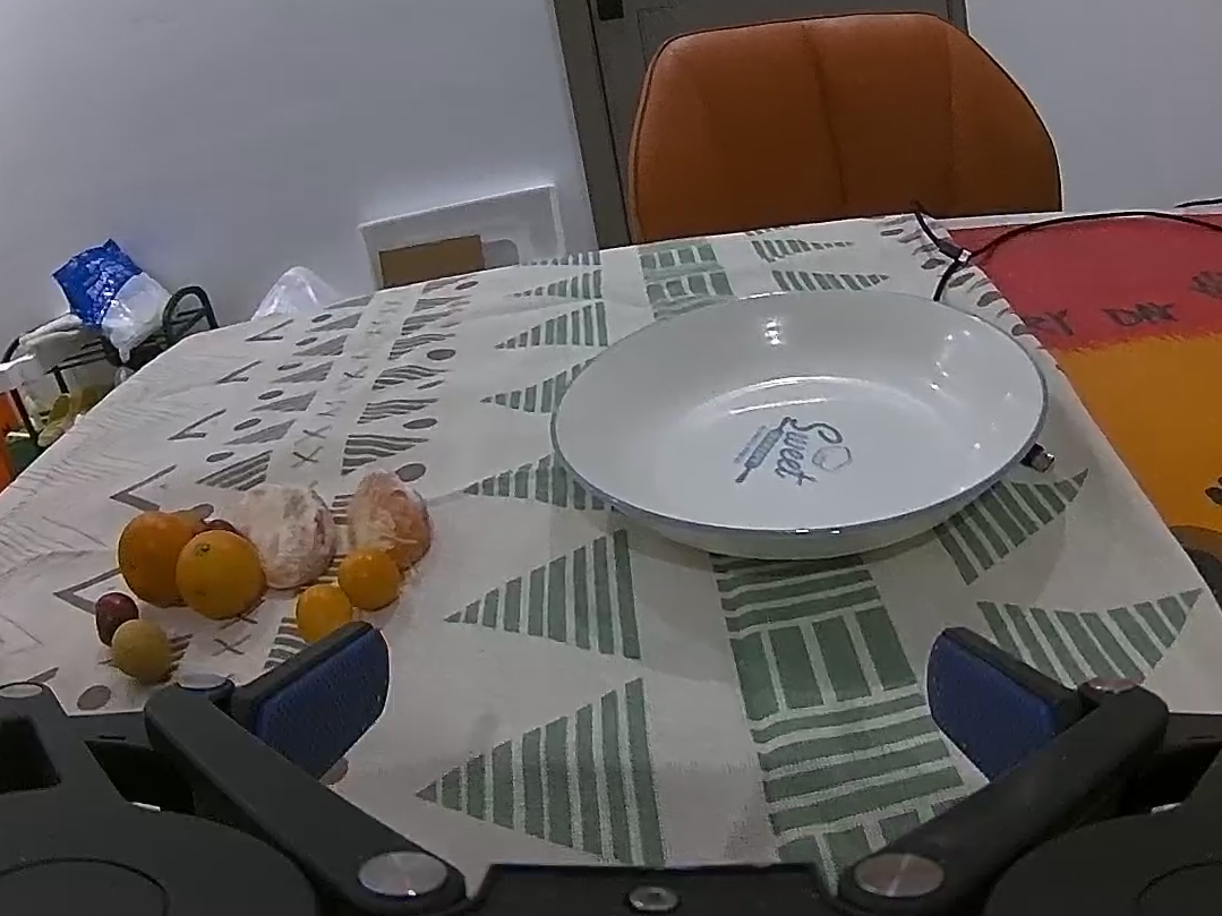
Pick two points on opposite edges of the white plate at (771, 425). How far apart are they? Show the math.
Real size ~ 20.1 cm
Opposite edges: (553, 430), (1043, 419)
Apparent size = sqrt((1043 - 553)**2 + (430 - 419)**2) = 490 px
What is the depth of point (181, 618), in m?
0.34
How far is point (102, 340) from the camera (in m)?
1.83
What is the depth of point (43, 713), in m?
0.07
